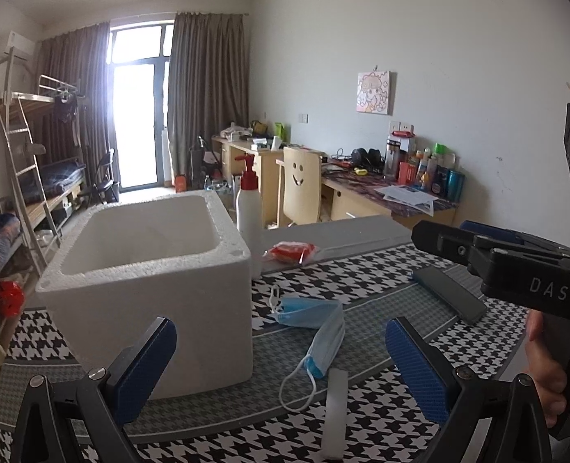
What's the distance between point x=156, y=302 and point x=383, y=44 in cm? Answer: about 181 centimetres
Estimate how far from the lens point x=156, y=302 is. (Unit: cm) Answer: about 15 centimetres
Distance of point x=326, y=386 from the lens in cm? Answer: about 24 centimetres
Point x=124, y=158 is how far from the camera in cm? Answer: about 308 centimetres
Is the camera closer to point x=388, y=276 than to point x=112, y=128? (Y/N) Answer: Y
